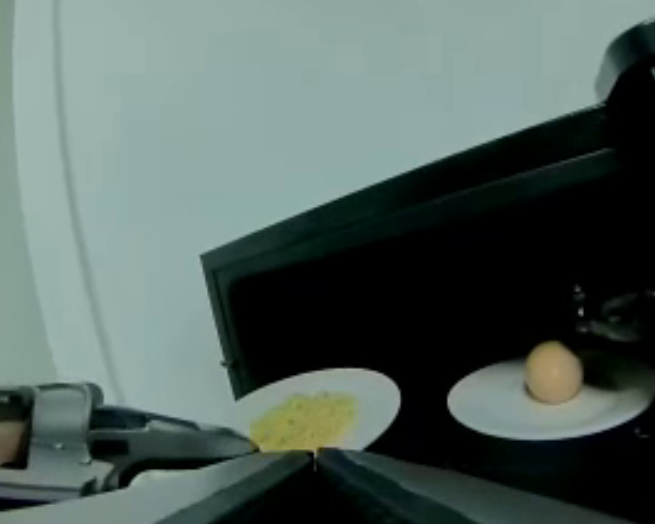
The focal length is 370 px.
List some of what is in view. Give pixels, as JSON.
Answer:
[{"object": "held plate", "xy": [310, 411]}]

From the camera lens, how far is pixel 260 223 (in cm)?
74.1

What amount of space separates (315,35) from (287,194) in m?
0.43

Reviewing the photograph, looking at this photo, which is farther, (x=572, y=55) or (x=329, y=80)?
(x=329, y=80)

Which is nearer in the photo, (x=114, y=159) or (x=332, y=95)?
(x=114, y=159)

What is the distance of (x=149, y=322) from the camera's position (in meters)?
0.64

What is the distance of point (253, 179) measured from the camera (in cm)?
74.9

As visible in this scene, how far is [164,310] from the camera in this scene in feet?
2.14

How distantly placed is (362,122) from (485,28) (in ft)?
1.22

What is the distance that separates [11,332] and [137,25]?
67.8cm

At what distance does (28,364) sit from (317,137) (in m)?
0.74

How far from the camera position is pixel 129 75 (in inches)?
26.66

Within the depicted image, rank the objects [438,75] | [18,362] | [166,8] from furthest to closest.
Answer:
[438,75], [166,8], [18,362]

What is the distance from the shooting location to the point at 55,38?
621mm

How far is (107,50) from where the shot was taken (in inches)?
26.10

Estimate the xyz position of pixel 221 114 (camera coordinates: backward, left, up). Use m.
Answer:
(-0.741, 0.223, 0.310)

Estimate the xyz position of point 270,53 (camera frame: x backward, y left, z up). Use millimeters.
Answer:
(-802, 132, 487)

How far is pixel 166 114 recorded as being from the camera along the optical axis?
2.292 ft
